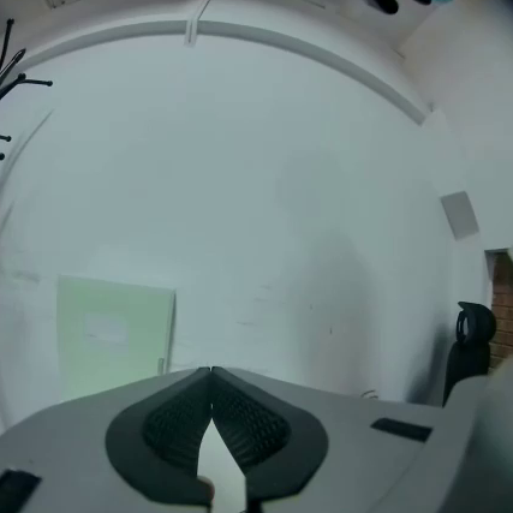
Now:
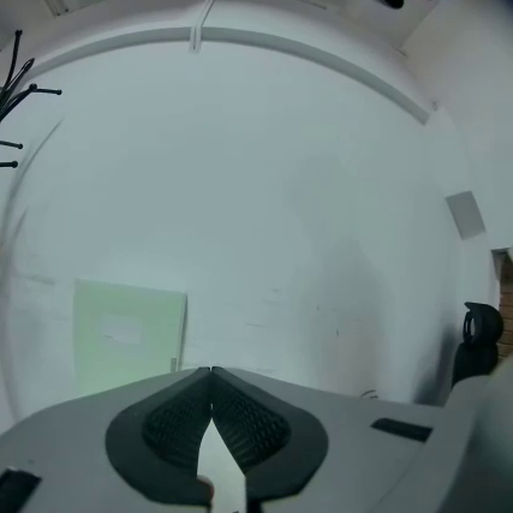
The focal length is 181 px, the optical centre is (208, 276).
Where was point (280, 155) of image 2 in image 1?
[273, 151]
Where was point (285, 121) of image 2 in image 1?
[279, 118]
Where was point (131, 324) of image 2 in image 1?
[117, 323]
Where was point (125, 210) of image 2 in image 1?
[113, 205]
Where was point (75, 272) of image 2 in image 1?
[60, 268]
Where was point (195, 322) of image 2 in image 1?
[183, 320]
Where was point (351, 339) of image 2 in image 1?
[343, 338]
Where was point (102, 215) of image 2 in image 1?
[89, 209]
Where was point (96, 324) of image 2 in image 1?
[81, 323]
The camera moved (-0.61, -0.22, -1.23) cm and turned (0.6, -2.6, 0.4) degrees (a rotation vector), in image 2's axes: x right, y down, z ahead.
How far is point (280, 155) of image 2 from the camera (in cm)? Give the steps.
In image 1: (273, 151)
Lens distortion: too large to triangulate
Depth ≈ 42.8 cm
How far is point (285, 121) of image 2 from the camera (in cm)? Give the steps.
In image 1: (279, 118)
Lens distortion: too large to triangulate
Depth ≈ 43.1 cm
